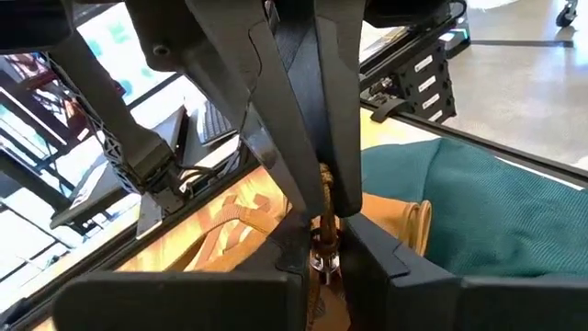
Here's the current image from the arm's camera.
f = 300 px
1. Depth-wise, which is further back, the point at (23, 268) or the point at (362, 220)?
The point at (23, 268).
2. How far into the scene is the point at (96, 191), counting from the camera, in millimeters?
918mm.
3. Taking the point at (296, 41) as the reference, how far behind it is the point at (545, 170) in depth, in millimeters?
213mm.
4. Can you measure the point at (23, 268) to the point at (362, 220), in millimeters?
3436mm.
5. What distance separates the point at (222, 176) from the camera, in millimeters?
524mm.
